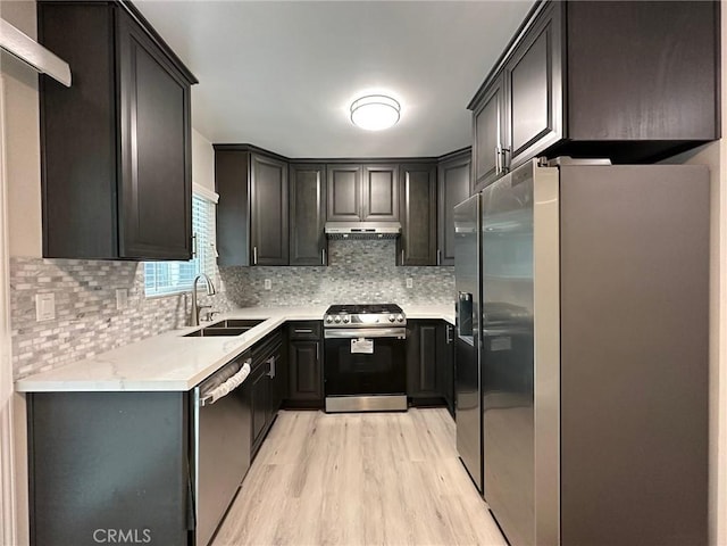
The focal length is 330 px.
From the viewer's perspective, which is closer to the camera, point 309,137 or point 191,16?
point 191,16

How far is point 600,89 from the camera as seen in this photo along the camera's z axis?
1292 mm

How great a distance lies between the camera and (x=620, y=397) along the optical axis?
4.15ft

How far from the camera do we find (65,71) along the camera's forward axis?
4.40 feet

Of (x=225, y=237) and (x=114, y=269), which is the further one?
(x=225, y=237)

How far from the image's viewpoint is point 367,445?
2514 mm

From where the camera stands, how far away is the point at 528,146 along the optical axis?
5.03 feet

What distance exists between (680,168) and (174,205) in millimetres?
2294

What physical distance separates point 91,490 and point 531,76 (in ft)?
8.27

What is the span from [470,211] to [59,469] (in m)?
2.24

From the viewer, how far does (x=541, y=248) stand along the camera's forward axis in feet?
4.13

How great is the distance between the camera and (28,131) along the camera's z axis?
133 cm

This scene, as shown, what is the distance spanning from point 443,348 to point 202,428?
2.26m

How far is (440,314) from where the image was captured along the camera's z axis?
10.3 ft

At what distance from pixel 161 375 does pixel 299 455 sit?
1.42 m

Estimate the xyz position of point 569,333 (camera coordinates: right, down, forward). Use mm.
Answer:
(784, 231, 1266)

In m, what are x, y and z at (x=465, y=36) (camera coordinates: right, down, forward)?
(0.48, -1.12, 1.58)

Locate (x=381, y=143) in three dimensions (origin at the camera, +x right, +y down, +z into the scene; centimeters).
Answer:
(16, -116, 300)

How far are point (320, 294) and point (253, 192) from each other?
1.29 metres

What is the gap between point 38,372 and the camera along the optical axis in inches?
53.1

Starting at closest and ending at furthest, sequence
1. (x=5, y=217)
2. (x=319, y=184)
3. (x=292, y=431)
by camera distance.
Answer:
(x=5, y=217)
(x=292, y=431)
(x=319, y=184)

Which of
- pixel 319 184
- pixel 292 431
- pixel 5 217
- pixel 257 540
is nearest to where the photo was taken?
pixel 5 217
